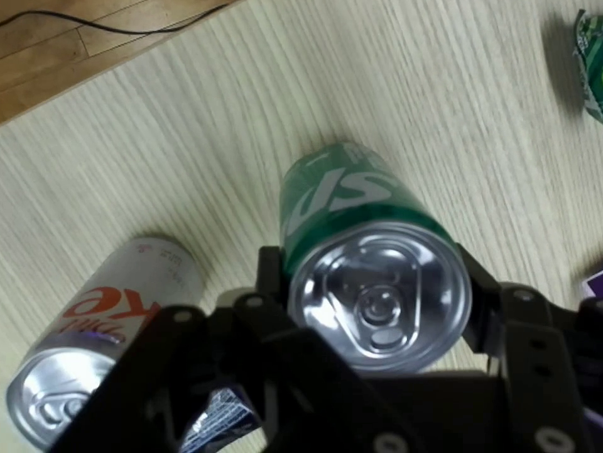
the point at column 63, row 224 camera distance: 25 cm.
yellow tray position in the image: Can't see any yellow tray.
the silver can at column 133, row 284 distance from lens: 20 cm.
